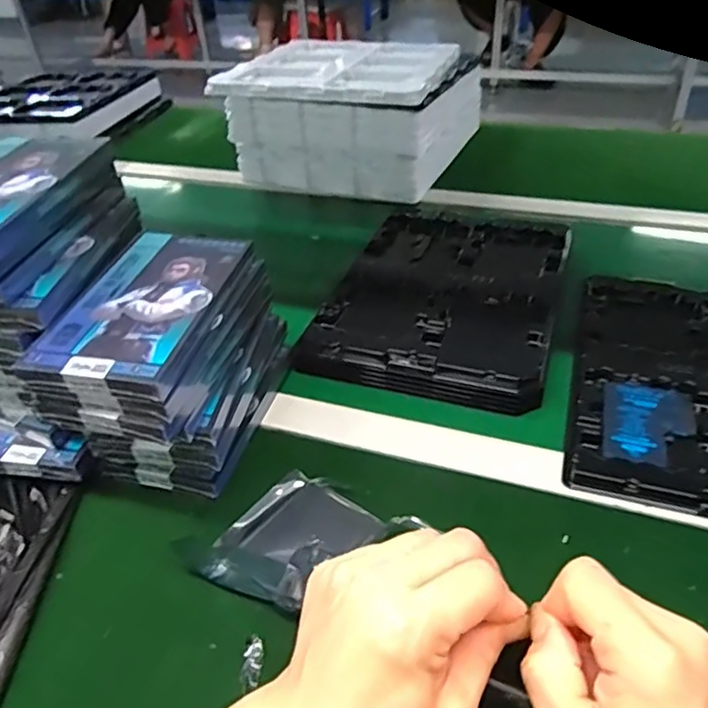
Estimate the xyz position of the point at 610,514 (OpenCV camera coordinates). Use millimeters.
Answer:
(176, 110, 419)

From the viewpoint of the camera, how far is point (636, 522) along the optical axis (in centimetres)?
41.1

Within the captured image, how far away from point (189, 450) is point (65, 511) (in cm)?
10.7

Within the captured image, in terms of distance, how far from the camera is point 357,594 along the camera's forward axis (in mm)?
247

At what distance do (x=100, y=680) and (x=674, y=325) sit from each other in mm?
538

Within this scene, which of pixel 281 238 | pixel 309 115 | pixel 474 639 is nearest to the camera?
pixel 474 639

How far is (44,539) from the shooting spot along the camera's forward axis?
415mm

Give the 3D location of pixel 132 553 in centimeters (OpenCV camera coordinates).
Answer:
(-14.9, 13.5, 41.2)

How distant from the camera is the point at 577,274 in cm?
69.3

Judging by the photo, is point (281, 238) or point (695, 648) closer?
point (695, 648)

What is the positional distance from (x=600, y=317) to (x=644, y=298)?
0.199 feet

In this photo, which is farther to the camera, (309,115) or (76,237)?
(309,115)

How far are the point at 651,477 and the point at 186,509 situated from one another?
331mm

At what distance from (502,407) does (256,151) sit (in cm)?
56.3

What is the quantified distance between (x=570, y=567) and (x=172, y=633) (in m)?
0.246

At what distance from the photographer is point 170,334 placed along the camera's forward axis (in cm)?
38.4

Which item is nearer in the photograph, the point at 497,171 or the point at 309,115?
the point at 309,115

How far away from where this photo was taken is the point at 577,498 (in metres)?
0.436

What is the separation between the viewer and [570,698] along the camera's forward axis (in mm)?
228

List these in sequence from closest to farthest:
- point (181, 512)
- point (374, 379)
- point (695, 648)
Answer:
point (695, 648) → point (181, 512) → point (374, 379)

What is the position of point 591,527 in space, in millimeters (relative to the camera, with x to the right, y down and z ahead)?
(160, 117, 411)

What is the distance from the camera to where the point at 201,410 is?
0.416 meters

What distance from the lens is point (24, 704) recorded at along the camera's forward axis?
0.341m
